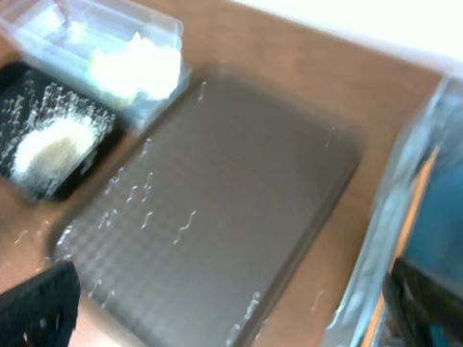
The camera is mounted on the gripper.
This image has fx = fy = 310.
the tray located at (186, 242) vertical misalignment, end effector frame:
Down: 18.6 cm.
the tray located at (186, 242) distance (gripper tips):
33.0 cm.
